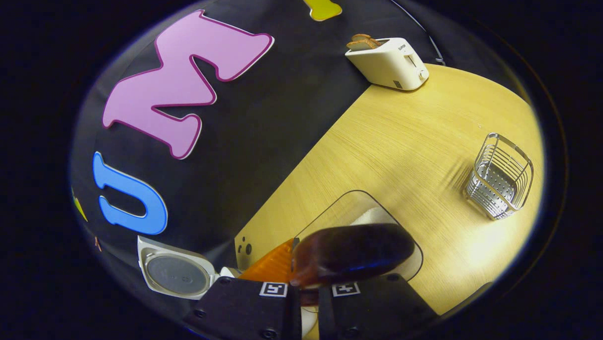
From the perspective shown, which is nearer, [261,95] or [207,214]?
[261,95]

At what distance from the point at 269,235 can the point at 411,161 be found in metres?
0.491

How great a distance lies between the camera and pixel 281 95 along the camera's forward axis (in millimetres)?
352

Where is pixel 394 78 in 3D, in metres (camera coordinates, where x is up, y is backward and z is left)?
(0.272, -0.299, -0.244)

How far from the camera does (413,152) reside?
27.0 cm

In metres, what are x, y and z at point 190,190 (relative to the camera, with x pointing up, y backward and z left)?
(-0.064, -0.370, 0.316)

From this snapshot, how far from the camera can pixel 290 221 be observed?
460mm

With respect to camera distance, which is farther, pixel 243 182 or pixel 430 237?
pixel 243 182

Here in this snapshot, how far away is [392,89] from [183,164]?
2.079ft

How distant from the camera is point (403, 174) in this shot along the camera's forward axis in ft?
0.889

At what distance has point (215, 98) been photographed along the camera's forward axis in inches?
10.64

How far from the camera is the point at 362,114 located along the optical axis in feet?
1.414

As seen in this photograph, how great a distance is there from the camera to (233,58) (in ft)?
0.740

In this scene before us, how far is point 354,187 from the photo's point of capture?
0.352 m

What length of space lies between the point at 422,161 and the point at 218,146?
0.456 metres

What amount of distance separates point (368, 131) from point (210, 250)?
32.78 inches

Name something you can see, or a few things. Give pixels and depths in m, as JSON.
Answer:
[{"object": "wooden table", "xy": [406, 137], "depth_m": 0.295}]

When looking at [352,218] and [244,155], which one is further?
[244,155]
